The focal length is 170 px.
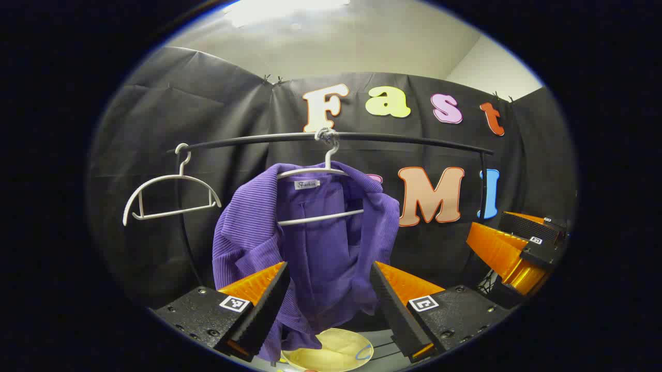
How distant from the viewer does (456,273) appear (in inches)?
21.36

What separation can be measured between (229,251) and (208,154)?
562mm

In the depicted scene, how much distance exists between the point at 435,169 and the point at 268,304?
74.9 centimetres

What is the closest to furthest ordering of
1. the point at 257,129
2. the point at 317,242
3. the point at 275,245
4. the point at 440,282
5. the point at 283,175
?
the point at 275,245 → the point at 283,175 → the point at 317,242 → the point at 440,282 → the point at 257,129

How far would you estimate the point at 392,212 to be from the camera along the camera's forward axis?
9.39 inches

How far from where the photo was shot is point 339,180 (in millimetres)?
318

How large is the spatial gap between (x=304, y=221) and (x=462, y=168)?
737 mm

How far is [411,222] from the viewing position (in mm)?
642

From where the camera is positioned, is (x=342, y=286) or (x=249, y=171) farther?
(x=249, y=171)

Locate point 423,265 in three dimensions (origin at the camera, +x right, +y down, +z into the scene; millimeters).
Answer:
(455, 426, 641)

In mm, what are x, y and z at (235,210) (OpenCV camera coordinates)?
(-112, 28, 171)

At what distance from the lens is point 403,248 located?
671 mm

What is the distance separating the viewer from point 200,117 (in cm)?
44.5

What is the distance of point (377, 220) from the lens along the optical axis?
278 mm

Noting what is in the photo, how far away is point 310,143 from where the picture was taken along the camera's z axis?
78.0 centimetres

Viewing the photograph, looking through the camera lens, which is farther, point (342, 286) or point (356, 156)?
point (356, 156)

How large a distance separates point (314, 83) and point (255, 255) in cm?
106.2

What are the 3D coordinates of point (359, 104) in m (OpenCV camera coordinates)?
(0.144, -0.487, 0.732)

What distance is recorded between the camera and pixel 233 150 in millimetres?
650

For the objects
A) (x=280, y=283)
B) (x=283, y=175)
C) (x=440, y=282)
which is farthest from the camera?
(x=440, y=282)

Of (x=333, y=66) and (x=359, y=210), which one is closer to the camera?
(x=359, y=210)

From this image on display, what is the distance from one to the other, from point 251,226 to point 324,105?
814 millimetres

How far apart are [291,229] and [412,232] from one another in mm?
606
